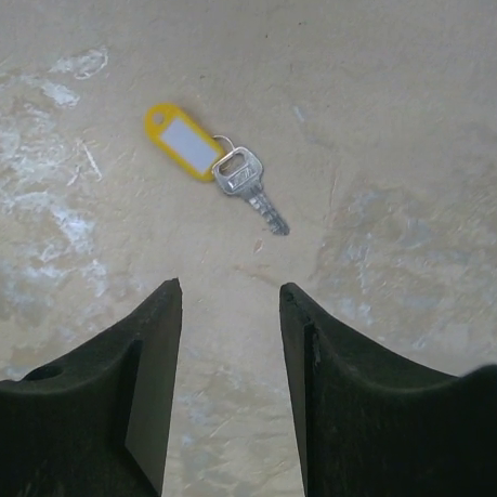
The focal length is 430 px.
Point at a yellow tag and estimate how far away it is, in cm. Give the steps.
Position in the image: (193, 149)
Opposite edges: (150, 109), (211, 166)
Apparent span = √((211 - 150)² + (166 - 109)²) = 83 px
Actual span ≈ 4.2 cm
Depth = focal length × actual span / apparent span = 430 × 4.2 / 83 = 21.8 cm
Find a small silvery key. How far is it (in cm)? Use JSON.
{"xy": [236, 172], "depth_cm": 22.8}
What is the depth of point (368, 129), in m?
0.22
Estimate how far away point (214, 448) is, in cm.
26.1
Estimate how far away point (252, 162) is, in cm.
22.7
